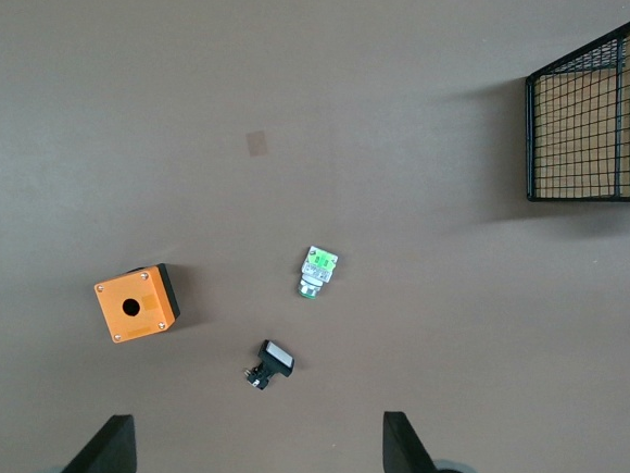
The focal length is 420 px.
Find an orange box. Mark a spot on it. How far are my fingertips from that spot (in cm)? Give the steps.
Where the fingertips would meet: pixel (261, 422), depth ~ 16.4 cm
Orange box: pixel (138, 302), depth ~ 51.2 cm
Forward = object depth - fingertip depth = 51.2 - 16.4 = 34.8 cm
Right of the fingertips ~ -17.2 cm
Down from the fingertips ~ -1.4 cm
Total distance = sqrt(forward**2 + right**2 + down**2) = sqrt(34.8**2 + (-17.2)**2 + (-1.4)**2) = 38.8 cm
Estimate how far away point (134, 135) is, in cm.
54.2
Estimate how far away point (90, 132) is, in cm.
54.1
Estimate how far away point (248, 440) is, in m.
0.60
